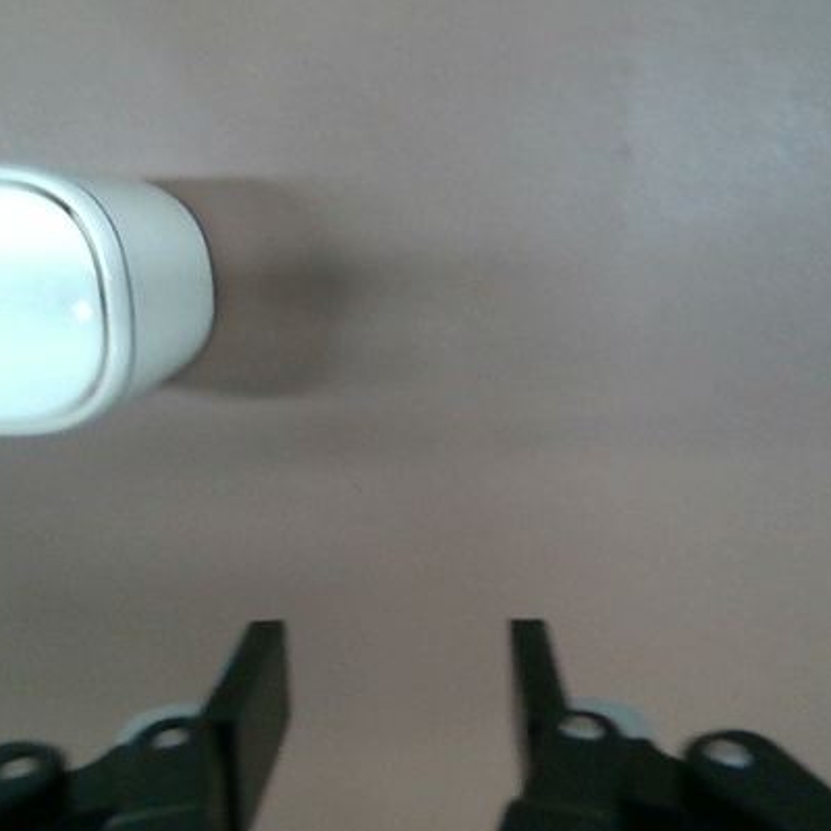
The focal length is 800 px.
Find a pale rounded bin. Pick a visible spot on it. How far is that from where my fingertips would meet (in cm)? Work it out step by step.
Where the fingertips would meet: at (403, 640), depth ≈ 15.5 cm
Pale rounded bin: at (36, 296), depth ≈ 37.8 cm
Ahead = object depth - fingertip depth = 37.8 - 15.5 = 22.3 cm
Right of the fingertips ≈ -18.9 cm
Down from the fingertips ≈ -8.6 cm
Distance = √(ahead² + right² + down²) = √(22.3² + (-18.9)² + (-8.6)²) = 30.5 cm
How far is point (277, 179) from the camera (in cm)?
49.3
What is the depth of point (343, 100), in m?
0.479
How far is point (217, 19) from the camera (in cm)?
47.6
